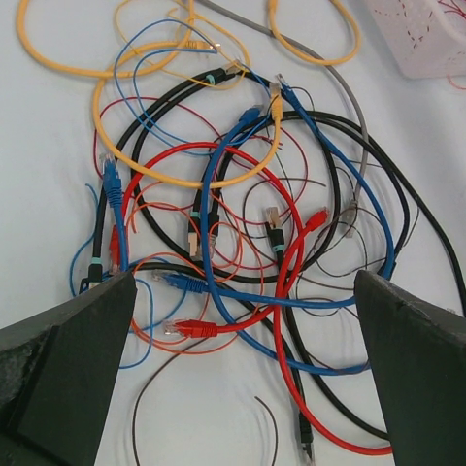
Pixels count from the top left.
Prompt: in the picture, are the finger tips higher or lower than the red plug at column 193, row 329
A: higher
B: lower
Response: A

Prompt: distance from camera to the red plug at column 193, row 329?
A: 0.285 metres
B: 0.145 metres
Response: A

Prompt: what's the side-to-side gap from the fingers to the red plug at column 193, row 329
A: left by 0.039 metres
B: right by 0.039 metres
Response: A

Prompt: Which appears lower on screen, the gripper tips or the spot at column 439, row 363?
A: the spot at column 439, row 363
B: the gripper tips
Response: A

